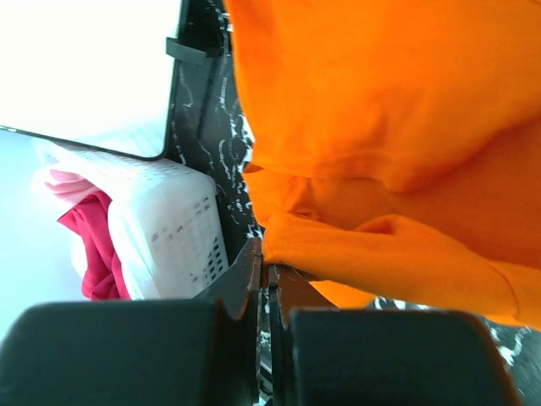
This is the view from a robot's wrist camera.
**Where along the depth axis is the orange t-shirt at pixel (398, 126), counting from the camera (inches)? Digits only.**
6.9

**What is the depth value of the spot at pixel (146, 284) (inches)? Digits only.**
10.6

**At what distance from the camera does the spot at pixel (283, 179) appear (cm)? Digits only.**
24.7

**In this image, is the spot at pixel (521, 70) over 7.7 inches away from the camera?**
no

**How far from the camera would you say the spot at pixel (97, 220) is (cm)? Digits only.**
37.9

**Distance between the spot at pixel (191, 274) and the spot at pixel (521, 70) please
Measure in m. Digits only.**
0.298

